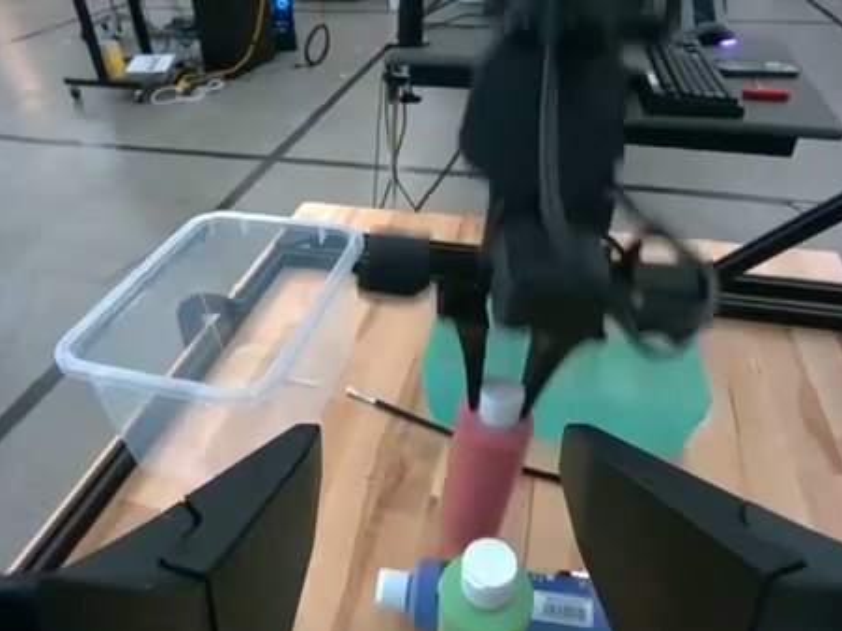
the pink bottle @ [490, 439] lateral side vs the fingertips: right
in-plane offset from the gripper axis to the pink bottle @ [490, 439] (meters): right 0.05 / down 0.13
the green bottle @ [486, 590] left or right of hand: right
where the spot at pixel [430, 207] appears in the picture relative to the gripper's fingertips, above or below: above
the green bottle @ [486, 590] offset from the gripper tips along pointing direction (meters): 0.14
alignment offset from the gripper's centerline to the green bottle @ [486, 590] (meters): right 0.04 / down 0.16
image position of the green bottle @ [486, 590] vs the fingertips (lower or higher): lower
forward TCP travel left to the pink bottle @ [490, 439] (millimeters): 233
